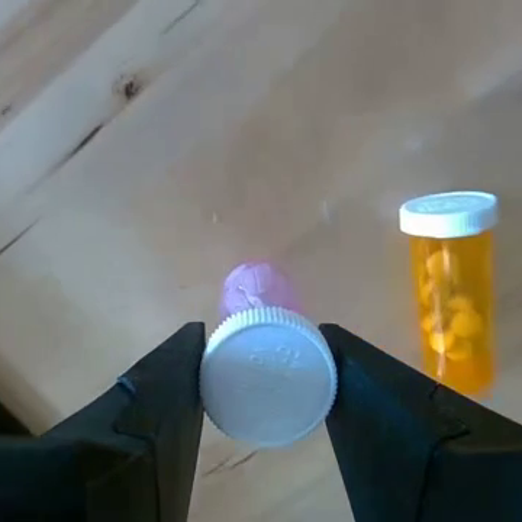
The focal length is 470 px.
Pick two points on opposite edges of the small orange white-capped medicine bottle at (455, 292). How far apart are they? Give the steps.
True span ≈ 2.4 cm
Endpoints: (416, 292), (493, 292)
Span in the image = 493 − 416 = 77 px
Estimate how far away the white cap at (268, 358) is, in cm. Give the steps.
True span ≈ 2.7 cm
Endpoints: (268, 308), (268, 445)
Span in the image = 445 − 308 = 137 px
Depth = focal length × true span ÷ span in the image = 470 × 2.7 ÷ 137 = 9.3 cm
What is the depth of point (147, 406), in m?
0.066
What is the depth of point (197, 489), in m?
0.195
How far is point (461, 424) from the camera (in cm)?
6.2
